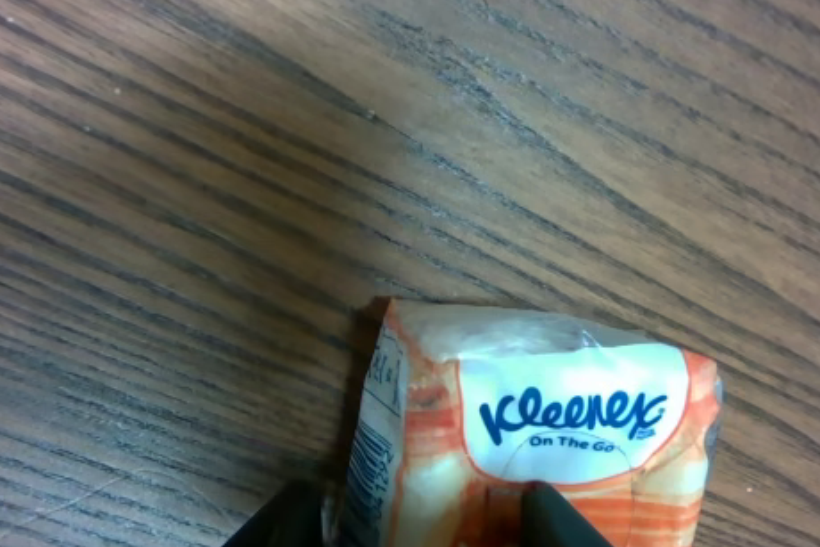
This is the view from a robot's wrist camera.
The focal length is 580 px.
1. In the camera's view, should the gripper head left or right to get from the packet at (x=516, y=398) to the barcode?
Left.
2. If a robot mixed up left and right and fetched what it thought was the right one of the barcode and the packet at (x=516, y=398) in this image, which would it bring, the packet at (x=516, y=398) or the barcode?
The barcode.
3. Going from the bottom of the image toward the top, which do you get to later: the barcode or the packet at (x=516, y=398)?
The packet.
